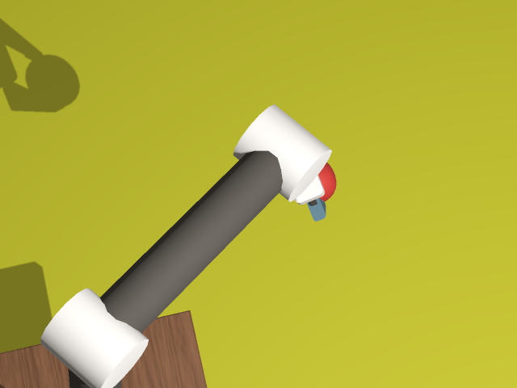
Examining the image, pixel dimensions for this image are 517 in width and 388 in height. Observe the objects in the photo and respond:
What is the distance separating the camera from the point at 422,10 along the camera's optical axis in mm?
3285

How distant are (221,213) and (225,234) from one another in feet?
0.08

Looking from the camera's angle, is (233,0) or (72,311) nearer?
(72,311)

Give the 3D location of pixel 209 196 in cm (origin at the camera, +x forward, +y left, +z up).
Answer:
(156.1, 5.4, -0.3)

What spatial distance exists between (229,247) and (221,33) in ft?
1.67

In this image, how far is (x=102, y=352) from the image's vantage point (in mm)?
1449

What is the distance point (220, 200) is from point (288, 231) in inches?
62.56

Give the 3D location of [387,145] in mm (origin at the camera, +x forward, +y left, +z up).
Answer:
(3194, -290, 110)

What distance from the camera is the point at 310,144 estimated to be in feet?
5.24

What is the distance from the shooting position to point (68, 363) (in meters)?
1.47

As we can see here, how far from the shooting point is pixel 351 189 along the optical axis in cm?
316.5

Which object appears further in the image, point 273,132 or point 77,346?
point 273,132

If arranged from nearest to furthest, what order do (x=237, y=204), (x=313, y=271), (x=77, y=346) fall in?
1. (x=77, y=346)
2. (x=237, y=204)
3. (x=313, y=271)

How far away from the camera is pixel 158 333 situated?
7.298ft

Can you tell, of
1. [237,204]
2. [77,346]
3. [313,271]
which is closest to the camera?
[77,346]

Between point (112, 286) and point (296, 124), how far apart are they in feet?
0.94

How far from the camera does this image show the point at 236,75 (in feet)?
10.64

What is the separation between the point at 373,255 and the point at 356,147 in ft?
0.83

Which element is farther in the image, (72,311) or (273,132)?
(273,132)

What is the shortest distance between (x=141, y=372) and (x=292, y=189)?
711 millimetres

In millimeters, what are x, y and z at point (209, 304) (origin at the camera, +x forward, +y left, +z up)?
(3093, 106, -240)

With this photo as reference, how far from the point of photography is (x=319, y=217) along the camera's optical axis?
1.80 meters

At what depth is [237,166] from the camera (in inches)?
62.57
